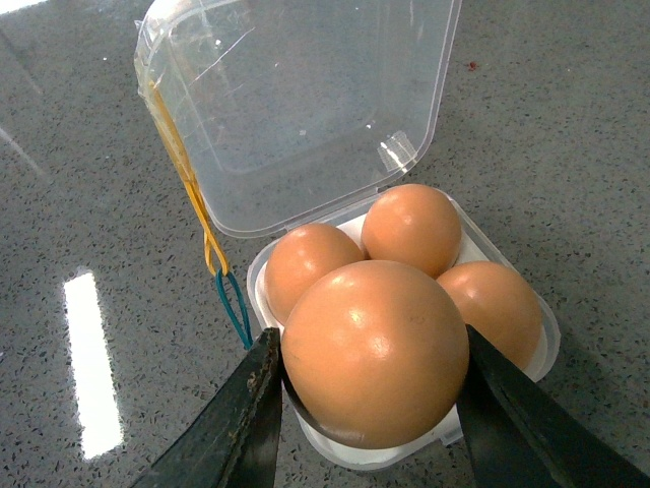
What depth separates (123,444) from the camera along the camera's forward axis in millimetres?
170

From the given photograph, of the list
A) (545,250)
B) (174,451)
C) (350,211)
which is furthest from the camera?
(545,250)

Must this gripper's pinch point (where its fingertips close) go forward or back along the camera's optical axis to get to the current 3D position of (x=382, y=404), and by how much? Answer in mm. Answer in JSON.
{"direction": "back", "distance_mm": 23}

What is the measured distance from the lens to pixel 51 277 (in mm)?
225

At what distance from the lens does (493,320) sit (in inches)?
5.01

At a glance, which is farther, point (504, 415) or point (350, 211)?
point (350, 211)

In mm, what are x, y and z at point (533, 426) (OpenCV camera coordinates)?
(34, 29, 66)

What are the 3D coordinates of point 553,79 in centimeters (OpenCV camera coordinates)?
(16.4, -12.2, 29.0)

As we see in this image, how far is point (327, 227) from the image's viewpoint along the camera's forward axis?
15.7 cm

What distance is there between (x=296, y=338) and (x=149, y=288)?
6.14 inches

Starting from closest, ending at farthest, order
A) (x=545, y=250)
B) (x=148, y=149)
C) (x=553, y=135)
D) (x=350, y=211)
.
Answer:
(x=350, y=211), (x=545, y=250), (x=553, y=135), (x=148, y=149)

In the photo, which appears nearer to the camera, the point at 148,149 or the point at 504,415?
the point at 504,415

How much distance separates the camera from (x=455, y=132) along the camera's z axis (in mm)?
267

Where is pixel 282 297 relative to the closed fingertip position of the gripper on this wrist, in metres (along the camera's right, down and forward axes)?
(-0.024, -0.005, 0.049)

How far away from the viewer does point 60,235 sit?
243 mm

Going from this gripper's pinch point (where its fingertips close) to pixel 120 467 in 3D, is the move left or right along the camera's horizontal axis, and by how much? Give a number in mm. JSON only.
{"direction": "left", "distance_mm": 93}

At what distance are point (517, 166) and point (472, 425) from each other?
7.99 inches

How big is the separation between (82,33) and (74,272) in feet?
0.973

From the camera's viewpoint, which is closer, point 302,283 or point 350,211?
point 302,283

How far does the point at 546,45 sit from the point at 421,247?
0.269 meters

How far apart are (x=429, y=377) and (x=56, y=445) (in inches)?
6.95

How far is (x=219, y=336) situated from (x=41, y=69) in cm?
33.1

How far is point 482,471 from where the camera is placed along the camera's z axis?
77 mm

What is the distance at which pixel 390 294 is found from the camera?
8.3cm

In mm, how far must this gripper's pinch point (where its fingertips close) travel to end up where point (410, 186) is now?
84

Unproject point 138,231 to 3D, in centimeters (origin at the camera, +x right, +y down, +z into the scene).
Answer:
(-11.2, -1.1, 23.9)

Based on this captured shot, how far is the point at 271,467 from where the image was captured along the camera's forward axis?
0.086 meters
